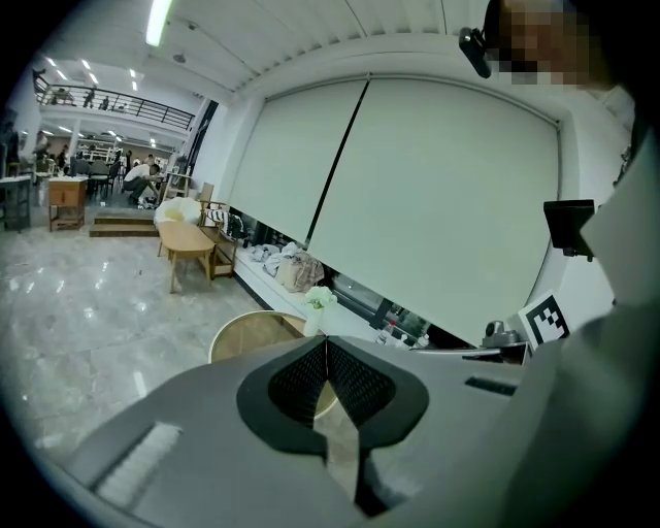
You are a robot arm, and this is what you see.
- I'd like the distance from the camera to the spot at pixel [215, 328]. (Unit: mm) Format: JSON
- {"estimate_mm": 1054}
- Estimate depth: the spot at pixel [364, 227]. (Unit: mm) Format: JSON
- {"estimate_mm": 1160}
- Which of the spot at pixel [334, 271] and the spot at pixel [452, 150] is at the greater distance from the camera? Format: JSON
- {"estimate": "spot at pixel [334, 271]"}
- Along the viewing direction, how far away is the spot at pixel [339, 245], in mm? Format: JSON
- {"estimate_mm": 1274}
